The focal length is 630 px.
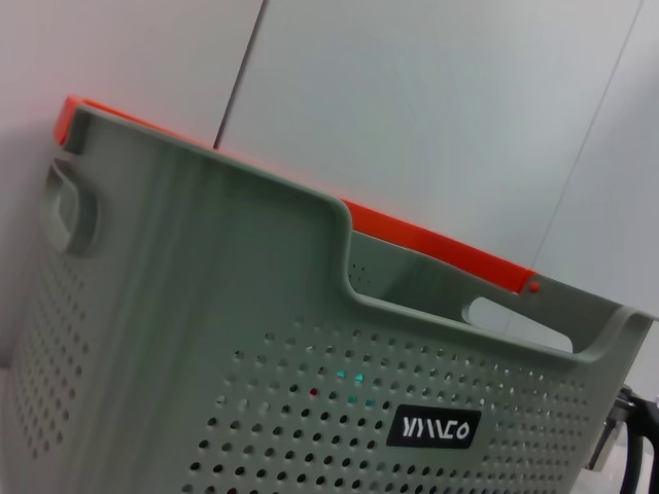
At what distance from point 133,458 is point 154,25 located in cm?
31.4

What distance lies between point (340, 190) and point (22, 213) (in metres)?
0.26

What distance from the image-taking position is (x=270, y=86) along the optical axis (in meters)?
0.50

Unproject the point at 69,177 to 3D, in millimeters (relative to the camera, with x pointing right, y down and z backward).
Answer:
(-124, -36, -310)

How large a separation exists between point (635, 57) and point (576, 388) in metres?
0.51

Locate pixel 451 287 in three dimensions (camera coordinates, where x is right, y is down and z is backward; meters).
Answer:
(0.118, 0.034, -0.574)

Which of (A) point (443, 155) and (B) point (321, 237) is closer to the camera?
(B) point (321, 237)

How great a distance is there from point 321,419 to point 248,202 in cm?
10.9

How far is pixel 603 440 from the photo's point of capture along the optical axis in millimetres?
588

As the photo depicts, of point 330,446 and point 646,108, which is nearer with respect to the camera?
point 330,446

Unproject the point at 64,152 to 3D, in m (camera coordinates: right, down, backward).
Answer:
(-0.141, -0.054, -0.344)

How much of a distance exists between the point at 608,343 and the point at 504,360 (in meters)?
0.08

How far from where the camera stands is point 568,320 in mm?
476

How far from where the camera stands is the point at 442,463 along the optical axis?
0.33 m

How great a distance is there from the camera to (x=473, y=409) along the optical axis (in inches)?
12.96

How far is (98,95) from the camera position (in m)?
0.44

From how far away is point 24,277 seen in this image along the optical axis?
44.7 centimetres

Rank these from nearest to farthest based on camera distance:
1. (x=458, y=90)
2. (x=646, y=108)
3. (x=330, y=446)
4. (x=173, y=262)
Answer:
(x=173, y=262) < (x=330, y=446) < (x=458, y=90) < (x=646, y=108)

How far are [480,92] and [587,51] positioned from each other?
6.17 inches

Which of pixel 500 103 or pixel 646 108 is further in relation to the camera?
pixel 646 108

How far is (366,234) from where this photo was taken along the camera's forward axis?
57.0 centimetres

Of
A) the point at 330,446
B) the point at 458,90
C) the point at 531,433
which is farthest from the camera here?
the point at 458,90

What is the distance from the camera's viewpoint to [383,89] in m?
0.56
